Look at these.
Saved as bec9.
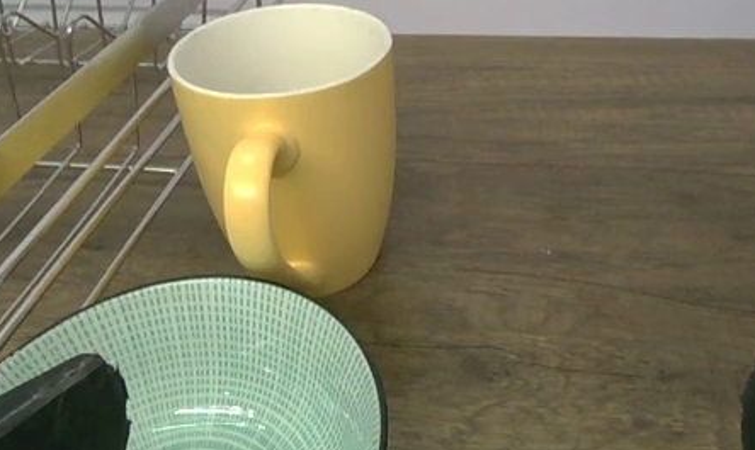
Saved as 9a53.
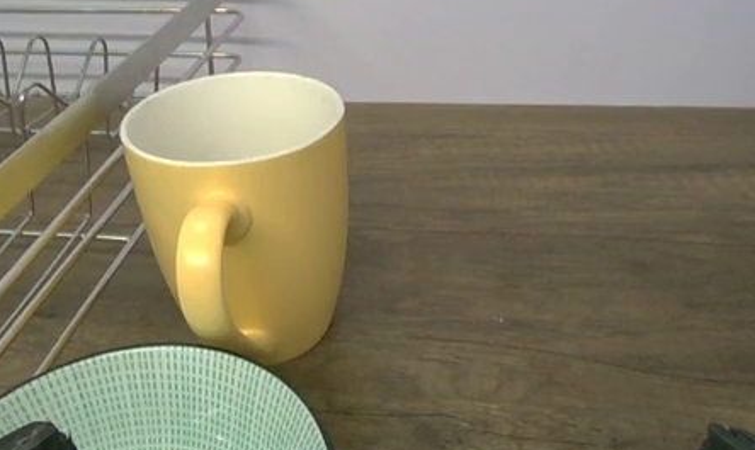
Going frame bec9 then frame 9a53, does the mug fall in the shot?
yes
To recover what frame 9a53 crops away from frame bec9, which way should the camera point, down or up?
down
